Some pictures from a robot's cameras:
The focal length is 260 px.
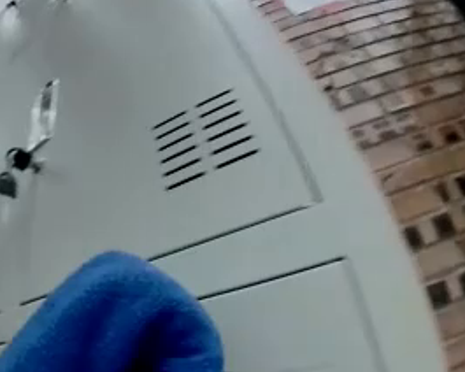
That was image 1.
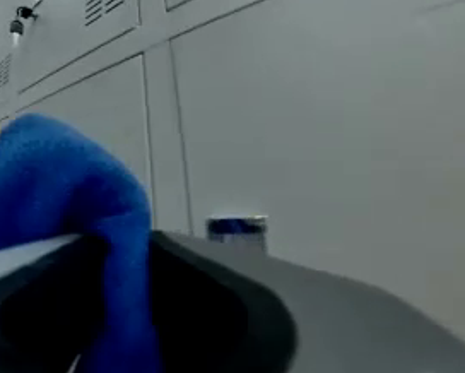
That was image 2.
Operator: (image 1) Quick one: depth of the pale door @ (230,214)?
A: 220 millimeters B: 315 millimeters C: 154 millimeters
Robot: C
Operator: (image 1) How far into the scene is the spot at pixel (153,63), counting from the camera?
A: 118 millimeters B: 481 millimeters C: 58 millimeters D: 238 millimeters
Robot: D
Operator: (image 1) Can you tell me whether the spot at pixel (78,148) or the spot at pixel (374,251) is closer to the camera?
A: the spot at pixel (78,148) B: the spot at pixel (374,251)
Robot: B
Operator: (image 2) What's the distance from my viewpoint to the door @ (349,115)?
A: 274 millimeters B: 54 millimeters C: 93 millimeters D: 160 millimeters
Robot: D
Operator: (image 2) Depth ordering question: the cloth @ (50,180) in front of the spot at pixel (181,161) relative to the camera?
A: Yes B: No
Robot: A
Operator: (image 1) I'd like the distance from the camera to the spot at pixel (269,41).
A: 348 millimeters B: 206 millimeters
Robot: B
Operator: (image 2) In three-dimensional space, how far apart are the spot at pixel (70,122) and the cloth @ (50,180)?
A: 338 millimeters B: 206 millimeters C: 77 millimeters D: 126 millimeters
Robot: B
